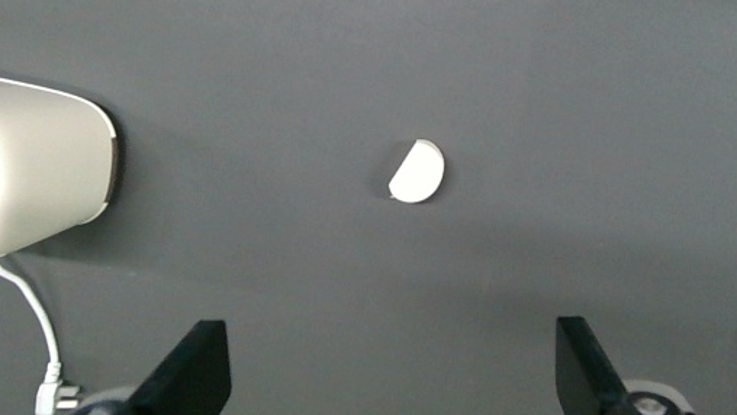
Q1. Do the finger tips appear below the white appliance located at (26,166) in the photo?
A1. yes

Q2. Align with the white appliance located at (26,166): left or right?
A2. left

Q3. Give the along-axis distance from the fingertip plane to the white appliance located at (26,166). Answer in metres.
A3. 0.290

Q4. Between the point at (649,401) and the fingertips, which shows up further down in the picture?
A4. the point at (649,401)

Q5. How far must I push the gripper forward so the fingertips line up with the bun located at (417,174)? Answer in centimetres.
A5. 39.0

